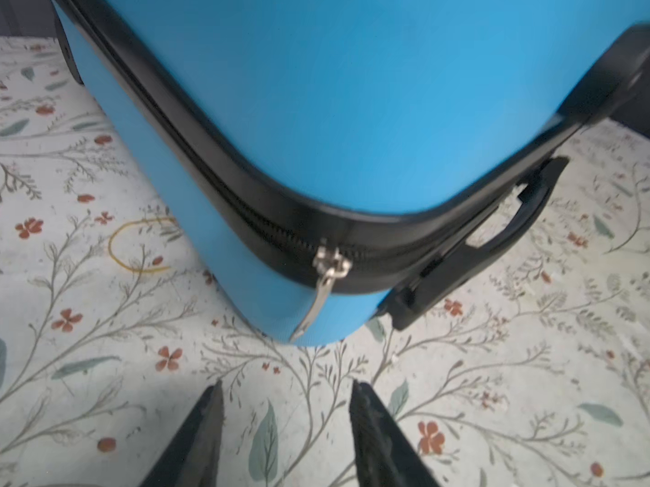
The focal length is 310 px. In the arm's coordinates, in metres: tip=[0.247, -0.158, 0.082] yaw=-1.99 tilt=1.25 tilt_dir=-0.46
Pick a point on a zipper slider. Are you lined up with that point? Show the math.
Zipper slider: at (332, 264)
Going straight down, the gripper lands at: (261, 456)
Offset right in the picture ≈ 0.011 m
Offset up in the picture ≈ 0.028 m
Picture right, in the arm's axes = (cos(yaw), sin(yaw)) = (cos(-1.99), sin(-1.99)) = (-0.407, -0.913)
Picture up, in the arm's axes = (-sin(yaw), cos(yaw)) = (0.913, -0.407)
Move = offset right × picture right + offset up × picture up = 0.011 × (-0.407, -0.913) + 0.028 × (0.913, -0.407) = (0.021, -0.021) m
Target = tip + move = (0.247, -0.158) + (0.021, -0.021) = (0.268, -0.179) m
Distance to move = √(0.021² + (-0.021)²) = 0.030 m
Lined up (within 0.02 m)? 0.030 ≥ 0.02, so no
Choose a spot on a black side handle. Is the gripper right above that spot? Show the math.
Black side handle: at (445, 276)
Going straight down, the gripper lands at: (261, 456)
Offset right in the picture ≈ 0.077 m
Offset up in the picture ≈ 0.055 m
Picture right, in the arm's axes = (cos(yaw), sin(yaw)) = (cos(-1.99), sin(-1.99)) = (-0.407, -0.913)
Picture up, in the arm's axes = (-sin(yaw), cos(yaw)) = (0.913, -0.407)
Move = offset right × picture right + offset up × picture up = 0.077 × (-0.407, -0.913) + 0.055 × (0.913, -0.407) = (0.019, -0.093) m
Target = tip + move = (0.247, -0.158) + (0.019, -0.093) = (0.266, -0.251) m
Distance to move = √(0.019² + (-0.093)²) = 0.095 m
Lined up (within 0.02 m)? 0.095 ≥ 0.02, so no
